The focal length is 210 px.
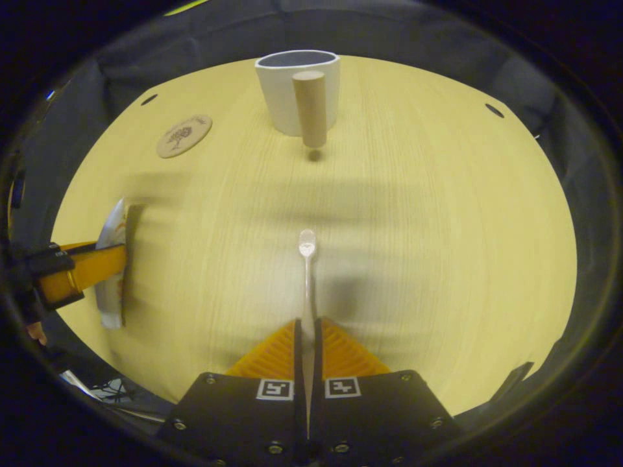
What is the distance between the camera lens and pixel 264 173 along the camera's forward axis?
19.0cm

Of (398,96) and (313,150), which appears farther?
(398,96)

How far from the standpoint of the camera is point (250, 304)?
0.154m

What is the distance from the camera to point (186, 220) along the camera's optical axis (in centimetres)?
17.8

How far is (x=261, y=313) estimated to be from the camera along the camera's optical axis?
0.152 meters

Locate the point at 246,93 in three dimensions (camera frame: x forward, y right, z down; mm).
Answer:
(240, -99, -249)

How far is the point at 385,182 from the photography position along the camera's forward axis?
0.183m

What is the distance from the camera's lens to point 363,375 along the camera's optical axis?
2.95 inches

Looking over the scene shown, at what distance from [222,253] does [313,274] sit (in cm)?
8.1

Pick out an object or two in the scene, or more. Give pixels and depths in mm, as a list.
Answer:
- toothbrush (306, 272): 159 mm

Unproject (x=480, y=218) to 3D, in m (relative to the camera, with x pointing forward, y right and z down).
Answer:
(0.168, 0.182, -0.020)

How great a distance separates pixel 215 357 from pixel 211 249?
11.3 centimetres

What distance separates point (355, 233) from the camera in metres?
0.169

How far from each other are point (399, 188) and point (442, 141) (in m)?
0.121

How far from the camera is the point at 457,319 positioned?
14.1 cm

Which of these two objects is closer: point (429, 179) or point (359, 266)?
point (359, 266)

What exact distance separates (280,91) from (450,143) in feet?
0.699

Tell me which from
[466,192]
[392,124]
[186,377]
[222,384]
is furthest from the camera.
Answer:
[392,124]
